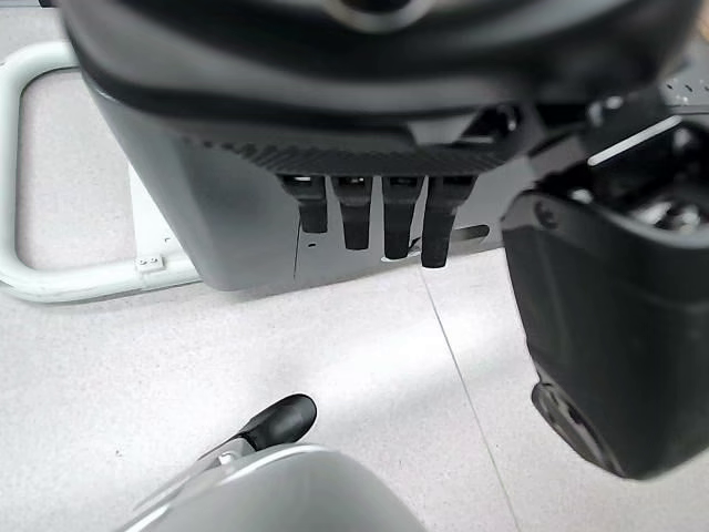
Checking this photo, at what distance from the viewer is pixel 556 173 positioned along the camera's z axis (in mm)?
61

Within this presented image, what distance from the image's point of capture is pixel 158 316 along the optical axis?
1.738 feet

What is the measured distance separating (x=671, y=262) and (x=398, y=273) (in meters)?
0.580

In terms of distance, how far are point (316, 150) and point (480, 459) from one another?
64.6cm

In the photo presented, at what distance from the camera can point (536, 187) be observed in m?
0.064

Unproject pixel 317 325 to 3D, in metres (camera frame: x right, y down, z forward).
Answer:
(-0.096, 0.088, 0.579)

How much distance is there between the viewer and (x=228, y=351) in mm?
539

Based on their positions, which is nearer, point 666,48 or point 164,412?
point 666,48

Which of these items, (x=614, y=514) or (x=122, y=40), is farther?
(x=614, y=514)

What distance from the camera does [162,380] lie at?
1.676 feet

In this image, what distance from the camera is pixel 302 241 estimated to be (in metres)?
0.271

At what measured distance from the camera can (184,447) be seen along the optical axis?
1.620 ft

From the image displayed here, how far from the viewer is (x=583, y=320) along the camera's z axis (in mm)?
63

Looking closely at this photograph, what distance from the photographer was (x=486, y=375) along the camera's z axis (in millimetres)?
618

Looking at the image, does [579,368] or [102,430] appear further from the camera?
[102,430]

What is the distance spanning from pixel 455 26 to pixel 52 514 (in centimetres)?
69.7

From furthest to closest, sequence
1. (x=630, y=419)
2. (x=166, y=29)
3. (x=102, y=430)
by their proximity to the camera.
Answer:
(x=102, y=430)
(x=630, y=419)
(x=166, y=29)

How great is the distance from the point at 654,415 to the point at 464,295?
0.602 m

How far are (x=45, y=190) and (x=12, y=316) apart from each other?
0.662 ft

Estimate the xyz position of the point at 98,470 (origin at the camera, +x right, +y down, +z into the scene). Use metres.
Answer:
(-0.388, 0.277, 0.466)

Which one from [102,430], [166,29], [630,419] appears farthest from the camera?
[102,430]

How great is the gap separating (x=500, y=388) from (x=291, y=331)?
15.40 inches

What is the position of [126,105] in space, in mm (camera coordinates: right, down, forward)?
(-41, -28, 55)
